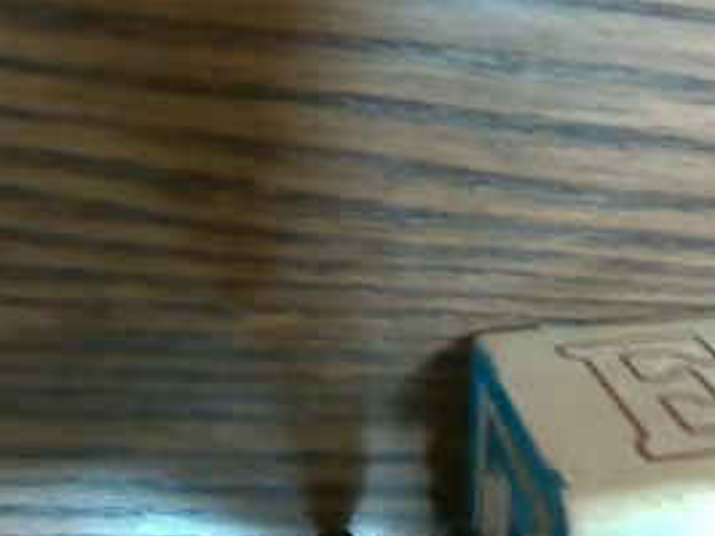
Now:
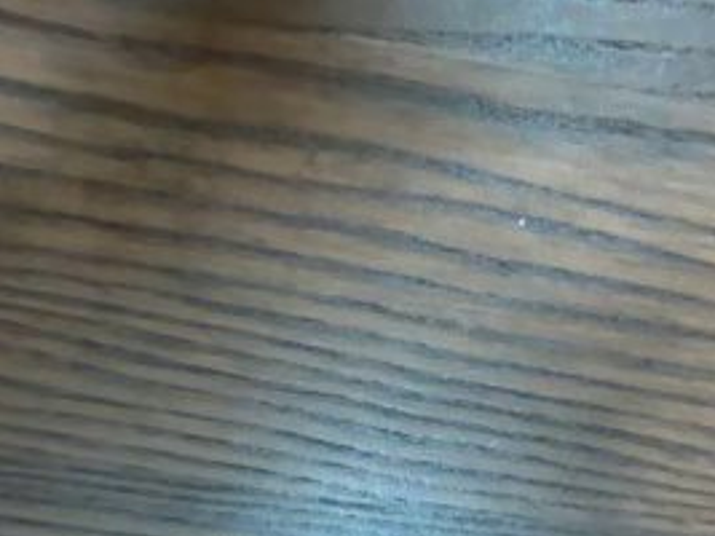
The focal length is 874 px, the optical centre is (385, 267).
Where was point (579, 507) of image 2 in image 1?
[28, 303]
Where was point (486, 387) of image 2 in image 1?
out of view
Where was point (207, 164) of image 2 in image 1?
out of view
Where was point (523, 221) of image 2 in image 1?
out of view
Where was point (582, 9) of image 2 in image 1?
out of view
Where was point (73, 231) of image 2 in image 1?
out of view
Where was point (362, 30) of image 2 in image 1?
out of view
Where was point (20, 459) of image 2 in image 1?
out of view
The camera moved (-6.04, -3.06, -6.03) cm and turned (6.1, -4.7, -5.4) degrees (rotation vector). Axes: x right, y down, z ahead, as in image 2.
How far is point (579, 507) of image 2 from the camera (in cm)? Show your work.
In image 1: (28, 303)
Lens distortion: small
Corrected for the turn = (28, 303) rotated by (-6.1, 4.7, 5.4) degrees = (101, 365)
Parallax in x = 101 - 579 = -478 px
Pixels from centre = 101 - 385 = -284 px
Depth = (focal length * move right - pixels from centre * move ahead) / parallax = (874 * (-6.04) - (-284) * (-6.03)) / (-478) = (-5278.96 - 1712.52) / (-478) = -6991.48 / (-478) = 14.6 cm
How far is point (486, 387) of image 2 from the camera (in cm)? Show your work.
In image 1: out of view, so can't triangulate
Estimated depth ~ 13.8 cm
